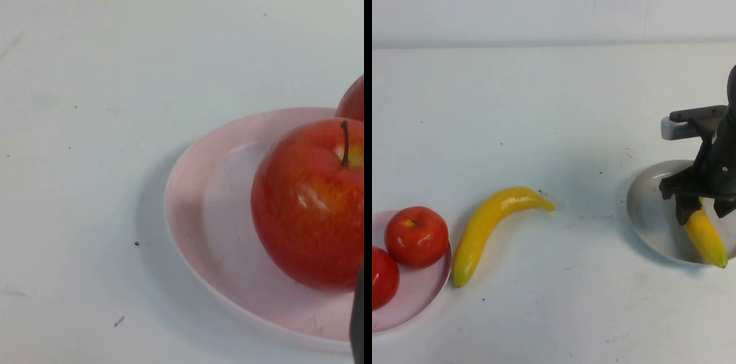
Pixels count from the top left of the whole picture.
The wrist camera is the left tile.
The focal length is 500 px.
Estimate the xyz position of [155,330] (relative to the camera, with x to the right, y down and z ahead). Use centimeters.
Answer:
(-1.3, 7.0, 23.8)

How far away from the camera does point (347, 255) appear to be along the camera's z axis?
0.657 ft

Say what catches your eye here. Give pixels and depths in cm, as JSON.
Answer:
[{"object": "pink plate", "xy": [214, 231], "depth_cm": 28.1}]

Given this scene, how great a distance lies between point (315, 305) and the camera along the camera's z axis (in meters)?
0.241

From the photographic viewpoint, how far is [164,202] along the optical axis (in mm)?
276

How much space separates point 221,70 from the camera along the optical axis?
0.423 m

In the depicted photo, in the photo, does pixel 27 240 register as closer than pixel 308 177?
No

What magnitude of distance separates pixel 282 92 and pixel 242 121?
0.080m

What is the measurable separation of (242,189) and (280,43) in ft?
0.676

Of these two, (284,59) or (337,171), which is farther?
(284,59)

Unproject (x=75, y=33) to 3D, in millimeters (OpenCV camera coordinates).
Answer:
(-101, -140, 488)

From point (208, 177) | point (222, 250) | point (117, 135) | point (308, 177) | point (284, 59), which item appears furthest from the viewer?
point (284, 59)

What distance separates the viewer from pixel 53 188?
0.320 m

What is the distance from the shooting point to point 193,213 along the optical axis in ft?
0.950

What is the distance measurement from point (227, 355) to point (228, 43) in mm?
312

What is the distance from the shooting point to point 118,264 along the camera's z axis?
270 millimetres

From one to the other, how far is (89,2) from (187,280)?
0.387 meters

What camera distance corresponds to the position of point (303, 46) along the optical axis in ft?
1.476
